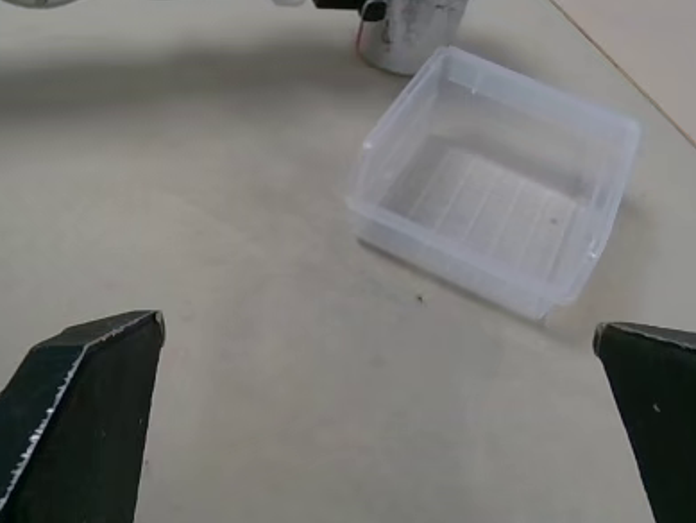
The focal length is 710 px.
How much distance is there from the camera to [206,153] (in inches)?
12.71

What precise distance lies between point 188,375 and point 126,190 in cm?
9.5

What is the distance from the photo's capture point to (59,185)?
0.29m

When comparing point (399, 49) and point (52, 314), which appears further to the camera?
point (399, 49)

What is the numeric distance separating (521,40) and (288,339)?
27.6 centimetres

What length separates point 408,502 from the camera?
0.756ft

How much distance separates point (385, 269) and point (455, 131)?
0.349 feet

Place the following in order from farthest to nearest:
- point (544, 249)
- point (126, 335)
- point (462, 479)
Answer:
1. point (544, 249)
2. point (462, 479)
3. point (126, 335)

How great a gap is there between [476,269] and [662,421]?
20.2 centimetres

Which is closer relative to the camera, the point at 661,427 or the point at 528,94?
the point at 661,427

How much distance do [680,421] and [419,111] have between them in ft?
0.88

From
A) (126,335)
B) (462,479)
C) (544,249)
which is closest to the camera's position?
(126,335)

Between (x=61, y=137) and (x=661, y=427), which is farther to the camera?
(x=61, y=137)

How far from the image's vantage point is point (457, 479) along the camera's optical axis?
0.24 meters

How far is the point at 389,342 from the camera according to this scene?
0.894 ft

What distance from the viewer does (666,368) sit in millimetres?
87

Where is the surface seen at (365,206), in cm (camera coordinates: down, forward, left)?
(-2.3, 29.8, -0.8)

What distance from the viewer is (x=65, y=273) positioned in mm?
265

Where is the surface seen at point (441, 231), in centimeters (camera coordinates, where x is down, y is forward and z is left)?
(-1.3, 31.6, -4.1)

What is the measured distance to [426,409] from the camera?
25.6cm

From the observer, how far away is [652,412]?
0.09m

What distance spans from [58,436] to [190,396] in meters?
0.18

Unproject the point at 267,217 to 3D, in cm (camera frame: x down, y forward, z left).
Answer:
(-1.9, 30.5, 3.5)
